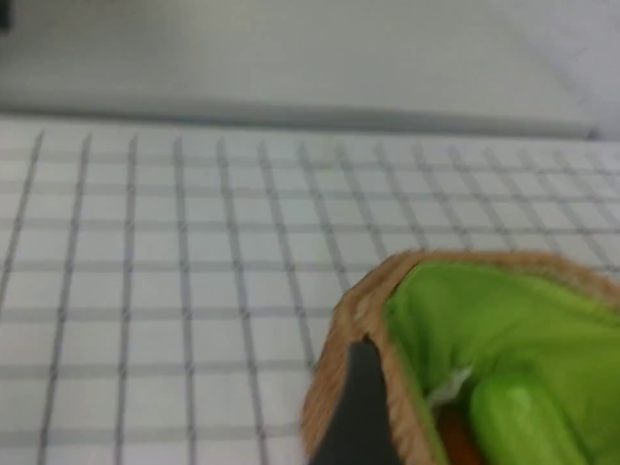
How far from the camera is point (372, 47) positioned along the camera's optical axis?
2.509 feet

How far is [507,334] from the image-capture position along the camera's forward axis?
33.5cm

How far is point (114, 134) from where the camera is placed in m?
0.56

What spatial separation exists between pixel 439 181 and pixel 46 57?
424 mm

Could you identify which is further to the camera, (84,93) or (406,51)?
(406,51)

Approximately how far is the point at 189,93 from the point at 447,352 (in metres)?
0.39

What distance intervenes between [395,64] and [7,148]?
0.46 m

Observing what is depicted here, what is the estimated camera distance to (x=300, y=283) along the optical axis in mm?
456

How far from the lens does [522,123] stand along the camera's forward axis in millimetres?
704

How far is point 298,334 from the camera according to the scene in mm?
418

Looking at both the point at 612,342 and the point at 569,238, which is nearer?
the point at 612,342

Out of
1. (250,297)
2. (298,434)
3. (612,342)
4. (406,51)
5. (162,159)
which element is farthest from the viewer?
(406,51)

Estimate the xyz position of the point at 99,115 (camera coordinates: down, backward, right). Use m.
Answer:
(-0.118, -0.588, -0.212)

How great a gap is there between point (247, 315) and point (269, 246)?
7.8 centimetres

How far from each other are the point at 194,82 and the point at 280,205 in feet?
0.63

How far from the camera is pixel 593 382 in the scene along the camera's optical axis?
0.32m

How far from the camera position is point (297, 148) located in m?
0.60

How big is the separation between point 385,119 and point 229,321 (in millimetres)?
346

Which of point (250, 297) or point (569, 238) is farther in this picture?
point (569, 238)

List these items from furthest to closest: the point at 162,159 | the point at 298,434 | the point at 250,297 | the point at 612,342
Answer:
the point at 162,159 > the point at 250,297 > the point at 298,434 > the point at 612,342

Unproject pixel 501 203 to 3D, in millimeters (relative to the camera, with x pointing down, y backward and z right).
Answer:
(-28, -584, 188)

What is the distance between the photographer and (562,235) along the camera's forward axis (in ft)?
1.85

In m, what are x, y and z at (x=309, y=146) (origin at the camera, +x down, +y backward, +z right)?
(-0.089, -0.604, 0.000)
